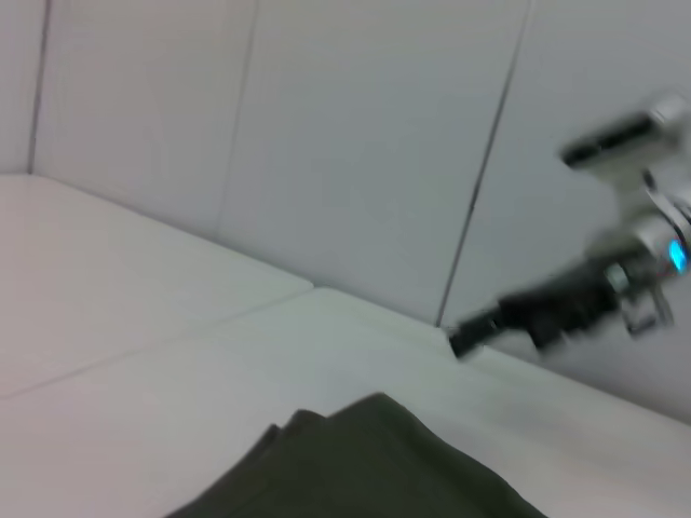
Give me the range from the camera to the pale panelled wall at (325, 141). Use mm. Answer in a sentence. The z-distance from the camera to the pale panelled wall at (325, 141) is 915 mm.
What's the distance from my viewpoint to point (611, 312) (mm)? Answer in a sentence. In this image, the depth of point (611, 312) is roughly 492 mm.
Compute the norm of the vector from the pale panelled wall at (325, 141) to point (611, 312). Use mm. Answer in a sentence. The distance from the pale panelled wall at (325, 141) to point (611, 312) is 519 mm.
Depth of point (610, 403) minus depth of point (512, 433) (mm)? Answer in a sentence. The distance from the camera to point (610, 403) exceeds that to point (512, 433) by 146 mm.
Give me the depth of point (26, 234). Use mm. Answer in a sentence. Looking through the camera, point (26, 234) is about 841 mm away.
